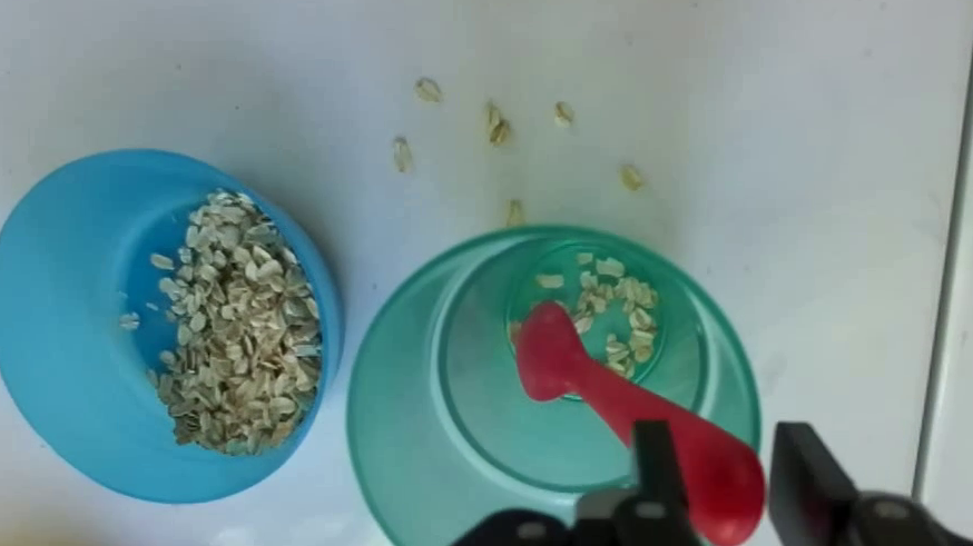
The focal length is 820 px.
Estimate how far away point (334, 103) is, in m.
0.295
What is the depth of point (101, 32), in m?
0.297
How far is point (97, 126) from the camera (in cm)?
30.5
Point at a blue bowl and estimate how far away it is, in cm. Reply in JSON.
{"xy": [74, 319], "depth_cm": 30.2}
